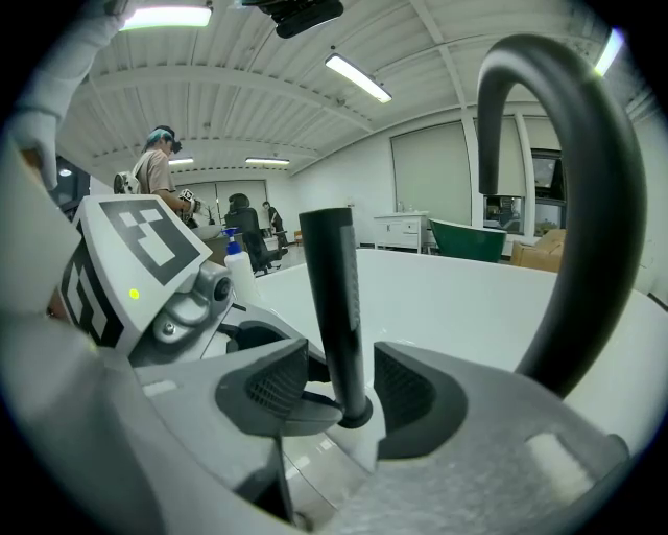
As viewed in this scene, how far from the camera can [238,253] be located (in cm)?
31.8

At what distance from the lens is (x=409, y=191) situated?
10.096 ft

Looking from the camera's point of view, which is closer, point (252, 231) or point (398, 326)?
point (398, 326)

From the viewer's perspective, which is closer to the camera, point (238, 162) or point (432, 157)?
point (432, 157)

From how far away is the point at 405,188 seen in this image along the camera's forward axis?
3115 mm

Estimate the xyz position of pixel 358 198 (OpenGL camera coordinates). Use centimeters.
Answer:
(53.5, 165.1, -390.0)

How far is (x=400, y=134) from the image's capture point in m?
2.732

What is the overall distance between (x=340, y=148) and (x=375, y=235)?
105.53 inches

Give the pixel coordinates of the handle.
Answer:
[336, 315]

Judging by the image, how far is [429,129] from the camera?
7.730 feet

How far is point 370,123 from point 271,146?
2.456m

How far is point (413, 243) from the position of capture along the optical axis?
2.814 meters

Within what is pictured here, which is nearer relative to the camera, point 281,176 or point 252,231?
point 252,231

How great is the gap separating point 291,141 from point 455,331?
4722mm

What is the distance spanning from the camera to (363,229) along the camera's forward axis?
4053 mm

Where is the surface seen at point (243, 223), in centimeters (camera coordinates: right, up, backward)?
(-105.5, 43.4, -159.1)

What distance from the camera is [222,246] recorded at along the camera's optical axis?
107.5 centimetres

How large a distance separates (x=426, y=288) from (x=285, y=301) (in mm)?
639
